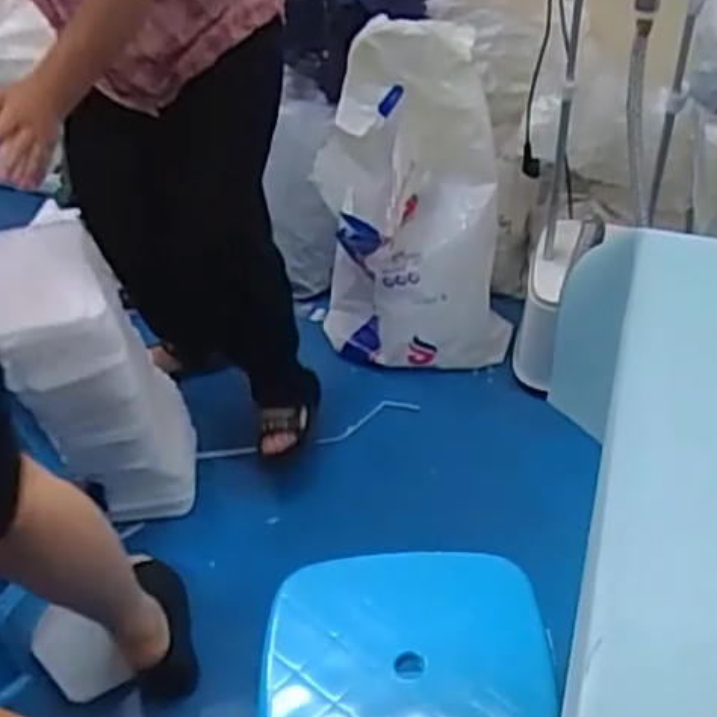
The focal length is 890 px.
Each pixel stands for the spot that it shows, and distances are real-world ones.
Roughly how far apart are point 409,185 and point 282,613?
1.07m

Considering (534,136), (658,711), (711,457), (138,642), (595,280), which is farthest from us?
(534,136)

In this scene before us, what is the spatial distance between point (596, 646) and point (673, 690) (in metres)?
0.05

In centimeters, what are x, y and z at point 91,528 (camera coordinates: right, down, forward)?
(-30.7, 20.2, 107.3)

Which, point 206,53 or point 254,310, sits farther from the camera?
point 254,310

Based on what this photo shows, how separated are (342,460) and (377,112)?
2.211ft

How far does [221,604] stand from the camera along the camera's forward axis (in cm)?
161.7

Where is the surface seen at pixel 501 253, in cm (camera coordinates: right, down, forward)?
(32.0, -22.9, 199.3)

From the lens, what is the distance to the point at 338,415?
1.94 m

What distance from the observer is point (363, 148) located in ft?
5.98

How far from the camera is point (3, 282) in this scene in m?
1.39

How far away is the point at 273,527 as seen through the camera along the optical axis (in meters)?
1.61

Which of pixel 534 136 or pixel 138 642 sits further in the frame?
pixel 534 136

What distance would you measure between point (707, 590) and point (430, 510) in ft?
4.01

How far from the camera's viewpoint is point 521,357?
5.929 ft

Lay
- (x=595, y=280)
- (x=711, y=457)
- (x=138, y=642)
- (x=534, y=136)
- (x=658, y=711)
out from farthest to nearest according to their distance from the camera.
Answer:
1. (x=534, y=136)
2. (x=138, y=642)
3. (x=595, y=280)
4. (x=711, y=457)
5. (x=658, y=711)

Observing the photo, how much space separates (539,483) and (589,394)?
22.71 inches

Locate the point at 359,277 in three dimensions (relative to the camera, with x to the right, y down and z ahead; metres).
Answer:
(0.007, -0.159, 1.872)

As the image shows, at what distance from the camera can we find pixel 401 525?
67.66 inches

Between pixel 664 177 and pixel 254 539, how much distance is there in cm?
104.0

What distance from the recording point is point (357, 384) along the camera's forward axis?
1.95m

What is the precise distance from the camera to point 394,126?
1.78m
